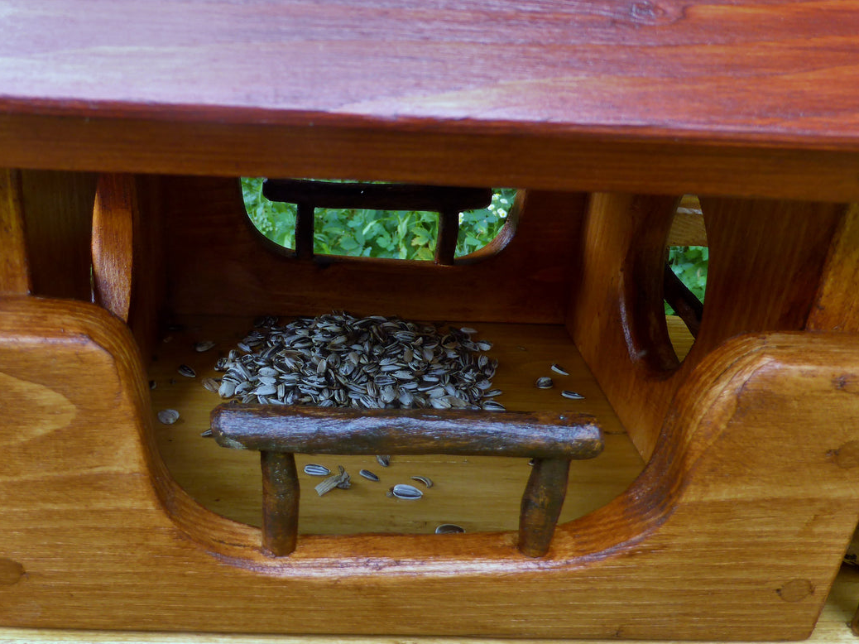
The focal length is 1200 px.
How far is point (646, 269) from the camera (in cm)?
50.7
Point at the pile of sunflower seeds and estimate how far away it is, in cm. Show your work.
Position in the image: (361, 365)
Opposite edges: (217, 362), (495, 367)
Span in the image = sqrt((495 - 217)**2 + (367 - 362)**2) = 278 px
True span ~ 12.1 cm
Depth = focal length * true span / span in the image = 1200 * 12.1 / 278 = 52.2 cm
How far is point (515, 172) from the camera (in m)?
0.305
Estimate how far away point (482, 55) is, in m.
0.300
